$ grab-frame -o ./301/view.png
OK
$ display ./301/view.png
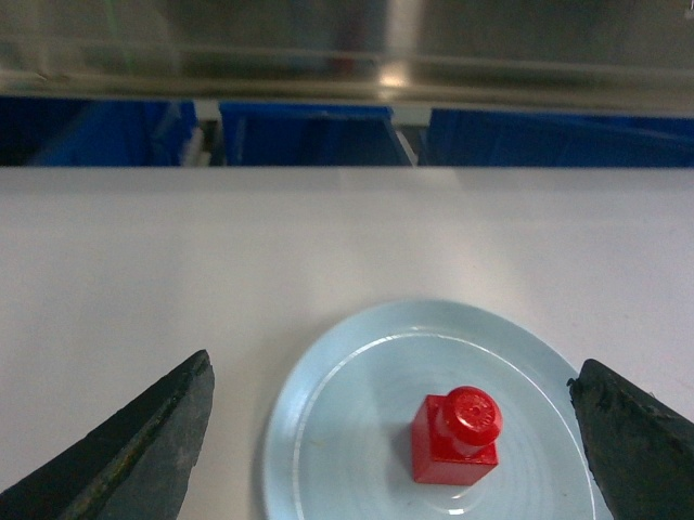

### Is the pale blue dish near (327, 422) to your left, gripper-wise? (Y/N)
Y

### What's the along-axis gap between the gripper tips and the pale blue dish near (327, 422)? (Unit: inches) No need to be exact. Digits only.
3

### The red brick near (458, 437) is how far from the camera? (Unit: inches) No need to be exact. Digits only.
7

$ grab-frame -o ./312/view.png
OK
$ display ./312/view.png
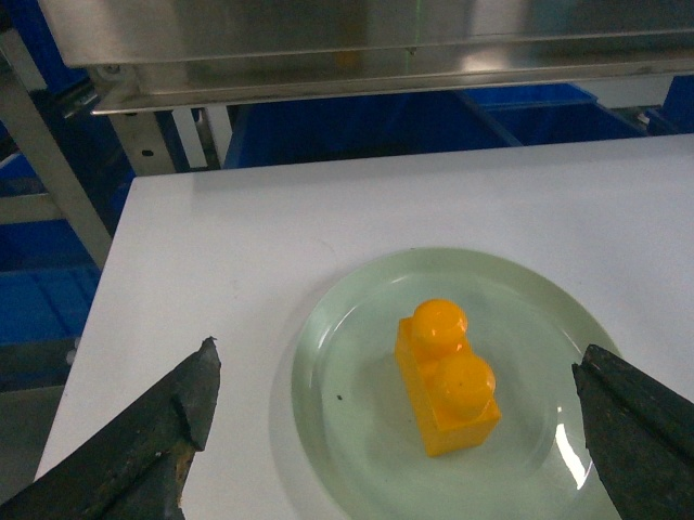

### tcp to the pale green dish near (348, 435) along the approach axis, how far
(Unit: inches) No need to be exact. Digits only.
3

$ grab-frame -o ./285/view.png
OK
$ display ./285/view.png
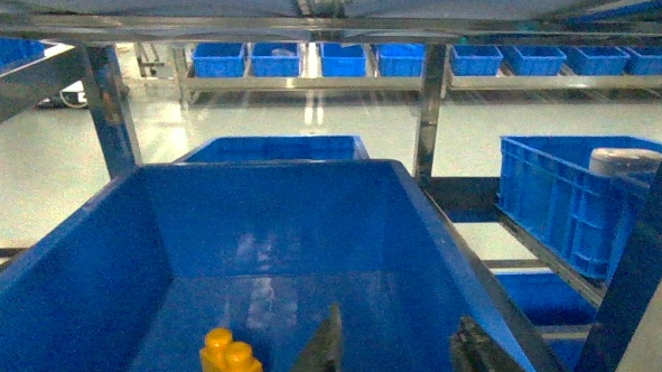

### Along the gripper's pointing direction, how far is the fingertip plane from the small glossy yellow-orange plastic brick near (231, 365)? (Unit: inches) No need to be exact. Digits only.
9

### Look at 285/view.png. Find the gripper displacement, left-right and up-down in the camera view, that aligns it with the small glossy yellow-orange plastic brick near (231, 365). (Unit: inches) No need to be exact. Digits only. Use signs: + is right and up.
[-5, -10]

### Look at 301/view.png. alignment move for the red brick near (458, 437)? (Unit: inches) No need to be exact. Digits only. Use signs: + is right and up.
[1, -3]

